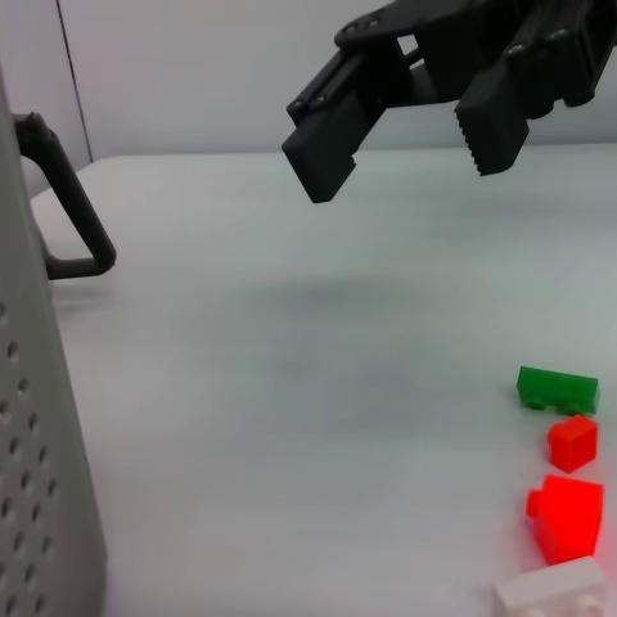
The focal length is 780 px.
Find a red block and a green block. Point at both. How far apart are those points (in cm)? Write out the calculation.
Red block: at (568, 517), depth ≈ 25.1 cm
Green block: at (558, 387), depth ≈ 32.0 cm
Offset across the image ≈ 3.8 cm
Depth offset = 32.0 − 25.1 = 6.9 cm
Distance = √(offset across the image² + depth offset²) = √(3.8² + 6.9²) = 7.9 cm
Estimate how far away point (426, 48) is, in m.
0.273
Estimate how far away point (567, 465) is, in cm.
29.1
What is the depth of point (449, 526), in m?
0.270
